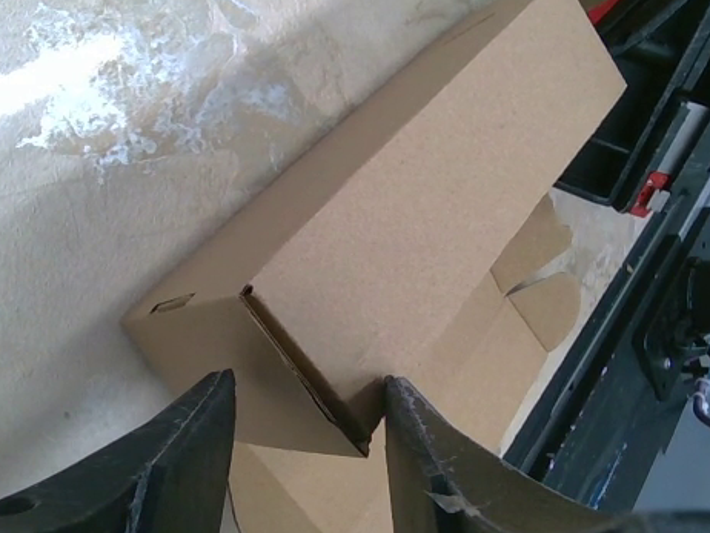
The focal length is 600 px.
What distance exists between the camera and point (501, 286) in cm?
34.7

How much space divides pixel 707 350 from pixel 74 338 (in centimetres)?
50.0

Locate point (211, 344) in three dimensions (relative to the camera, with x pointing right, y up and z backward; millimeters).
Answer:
(-38, -21, -157)

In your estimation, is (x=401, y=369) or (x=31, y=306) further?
(x=31, y=306)

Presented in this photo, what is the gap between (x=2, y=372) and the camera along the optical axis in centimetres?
17.3

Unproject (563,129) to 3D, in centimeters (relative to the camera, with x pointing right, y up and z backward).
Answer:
(6.9, 4.6, -20.3)

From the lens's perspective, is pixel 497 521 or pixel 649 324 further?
pixel 649 324

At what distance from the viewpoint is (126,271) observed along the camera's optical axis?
0.654 feet

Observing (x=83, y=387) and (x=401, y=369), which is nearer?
(x=401, y=369)

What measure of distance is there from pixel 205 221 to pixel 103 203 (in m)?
0.037

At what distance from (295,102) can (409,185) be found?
108 mm

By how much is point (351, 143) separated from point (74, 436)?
12.9 cm

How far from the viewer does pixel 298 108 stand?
0.250 meters

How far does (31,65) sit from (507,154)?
0.483 feet

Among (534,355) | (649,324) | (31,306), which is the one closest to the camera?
(31,306)

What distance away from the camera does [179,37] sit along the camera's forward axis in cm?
21.4

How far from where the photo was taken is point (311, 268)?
138 millimetres

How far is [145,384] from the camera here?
0.667ft

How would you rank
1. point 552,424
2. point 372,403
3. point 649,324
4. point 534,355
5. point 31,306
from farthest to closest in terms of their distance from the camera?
point 649,324, point 552,424, point 534,355, point 31,306, point 372,403

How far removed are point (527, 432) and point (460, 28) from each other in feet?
0.785

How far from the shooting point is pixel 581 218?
0.416m

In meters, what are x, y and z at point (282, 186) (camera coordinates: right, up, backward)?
(-0.026, 0.028, -0.211)

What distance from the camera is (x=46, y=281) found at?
0.598 ft
